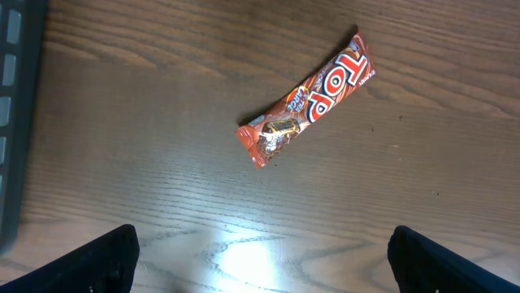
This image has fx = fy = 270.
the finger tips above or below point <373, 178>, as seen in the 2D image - below
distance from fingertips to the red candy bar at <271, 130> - 194 millimetres
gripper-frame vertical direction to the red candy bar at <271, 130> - down
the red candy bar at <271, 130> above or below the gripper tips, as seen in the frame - above
